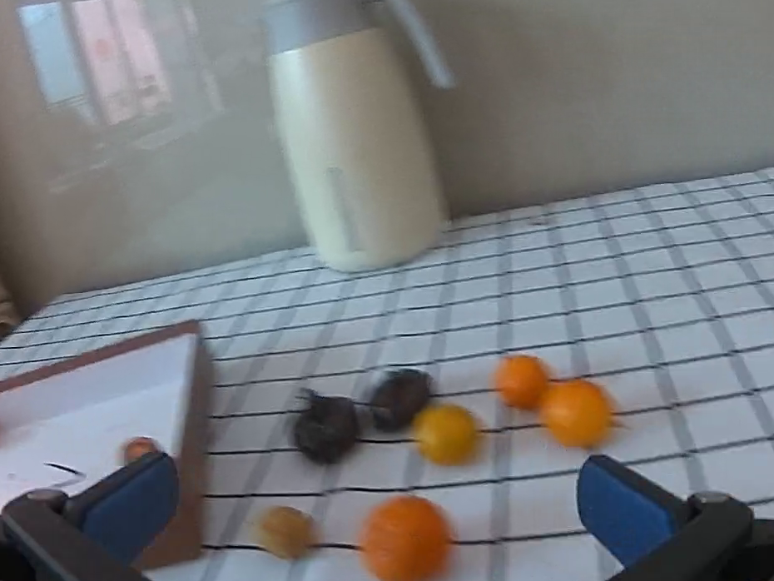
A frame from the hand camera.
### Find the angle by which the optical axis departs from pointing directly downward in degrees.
66

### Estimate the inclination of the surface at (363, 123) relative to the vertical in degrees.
6

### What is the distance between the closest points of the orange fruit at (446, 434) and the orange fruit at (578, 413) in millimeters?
33

